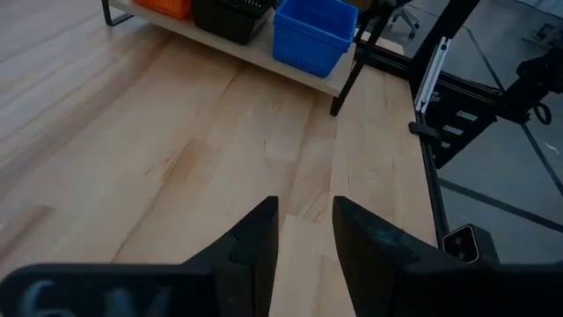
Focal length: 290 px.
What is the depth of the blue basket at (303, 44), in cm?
40.4
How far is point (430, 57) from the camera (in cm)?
57.7
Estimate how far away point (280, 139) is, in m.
0.402
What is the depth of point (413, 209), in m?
0.387
